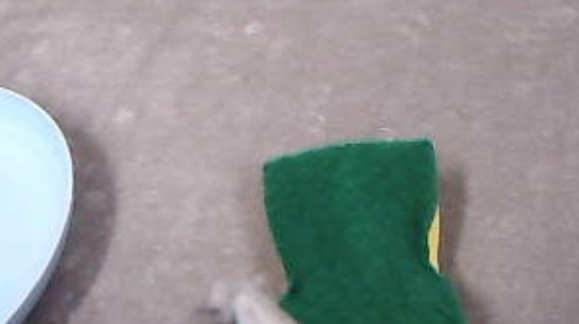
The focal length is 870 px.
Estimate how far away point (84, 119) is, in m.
0.447
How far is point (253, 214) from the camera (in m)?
0.376
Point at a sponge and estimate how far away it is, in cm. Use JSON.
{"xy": [350, 206], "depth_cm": 32.1}
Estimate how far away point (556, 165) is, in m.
0.356
